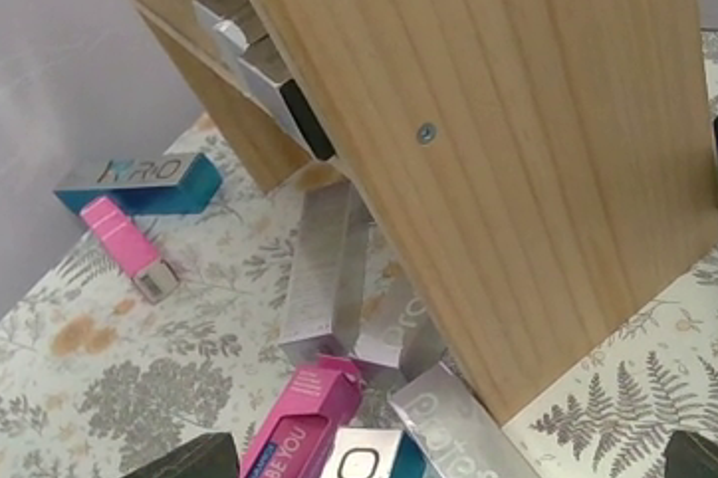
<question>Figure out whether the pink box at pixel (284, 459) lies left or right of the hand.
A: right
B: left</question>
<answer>B: left</answer>
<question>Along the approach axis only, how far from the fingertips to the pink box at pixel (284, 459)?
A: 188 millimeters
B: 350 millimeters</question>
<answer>A: 188 millimeters</answer>
